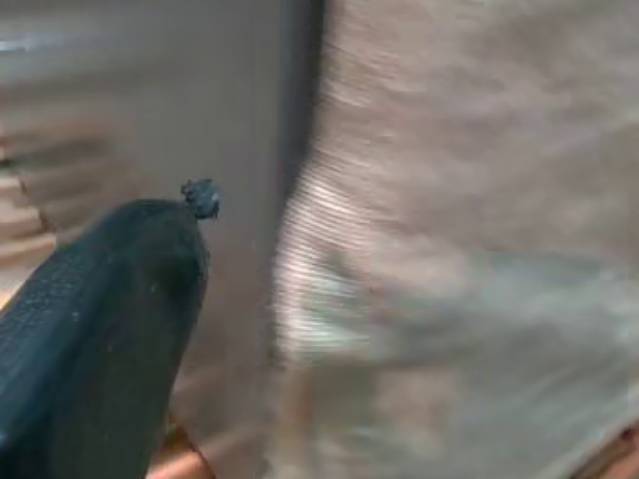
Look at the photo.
**Question:** Give me the depth of pixel 578,148. Report lengths in millimetres. Digits only.
**Answer:** 198

**Question:** Give me the depth of the cloth at pixel 602,95. Report lengths in millimetres. Digits only.
**Answer:** 189

**Question:** Give me the depth of pixel 331,264. Report lengths in millimetres. Digits only.
**Answer:** 187

**Question:** Give me the depth of pixel 108,259. Report lengths in millimetres. Digits only.
**Answer:** 76

**Question:** Give me the depth of pixel 35,239. Report lengths in millimetres. Digits only.
**Answer:** 485

